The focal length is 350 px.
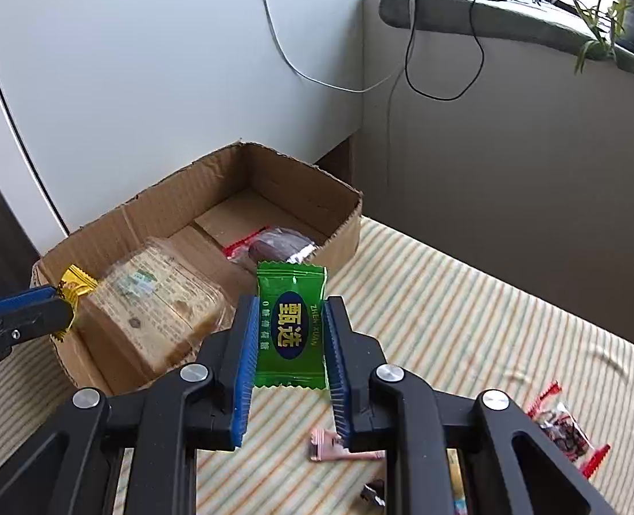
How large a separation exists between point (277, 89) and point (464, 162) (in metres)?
0.390

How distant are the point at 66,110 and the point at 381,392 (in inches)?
13.69

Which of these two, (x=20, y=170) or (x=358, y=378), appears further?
(x=20, y=170)

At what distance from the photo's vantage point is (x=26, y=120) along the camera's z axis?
8.62 inches

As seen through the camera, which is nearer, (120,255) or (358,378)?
(358,378)

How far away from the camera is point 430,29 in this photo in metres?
0.511

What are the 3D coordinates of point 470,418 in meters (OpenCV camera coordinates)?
(0.035, 0.037, 0.068)

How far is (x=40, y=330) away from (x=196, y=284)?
13.2 cm

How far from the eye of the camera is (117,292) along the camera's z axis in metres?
0.250

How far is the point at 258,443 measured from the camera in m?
0.215

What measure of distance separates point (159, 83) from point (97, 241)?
0.186 m

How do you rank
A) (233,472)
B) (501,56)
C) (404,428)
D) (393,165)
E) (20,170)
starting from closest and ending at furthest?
(404,428)
(233,472)
(20,170)
(501,56)
(393,165)

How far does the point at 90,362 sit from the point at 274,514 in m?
0.181

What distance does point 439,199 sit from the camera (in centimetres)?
72.5

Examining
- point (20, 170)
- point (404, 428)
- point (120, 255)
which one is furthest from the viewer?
point (120, 255)

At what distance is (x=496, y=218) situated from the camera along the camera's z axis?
665 millimetres

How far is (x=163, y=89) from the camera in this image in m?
0.333

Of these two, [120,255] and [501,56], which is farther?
[501,56]

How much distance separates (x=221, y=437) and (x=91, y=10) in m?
0.355

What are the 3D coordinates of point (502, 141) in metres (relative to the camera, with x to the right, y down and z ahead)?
(0.347, -0.202, 0.562)

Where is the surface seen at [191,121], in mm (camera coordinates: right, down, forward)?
(-152, -165, 388)

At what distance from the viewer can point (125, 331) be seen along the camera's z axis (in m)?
0.228

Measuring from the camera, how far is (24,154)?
0.769ft
